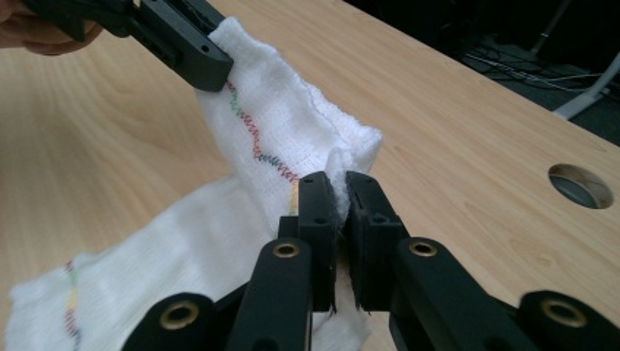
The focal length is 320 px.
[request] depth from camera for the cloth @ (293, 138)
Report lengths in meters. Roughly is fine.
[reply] 0.11
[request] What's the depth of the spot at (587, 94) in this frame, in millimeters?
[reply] 1496
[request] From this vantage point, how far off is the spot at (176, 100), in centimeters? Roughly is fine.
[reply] 31
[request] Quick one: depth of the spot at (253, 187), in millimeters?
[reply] 119
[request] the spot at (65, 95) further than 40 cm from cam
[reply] no
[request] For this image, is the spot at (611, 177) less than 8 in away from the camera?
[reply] no
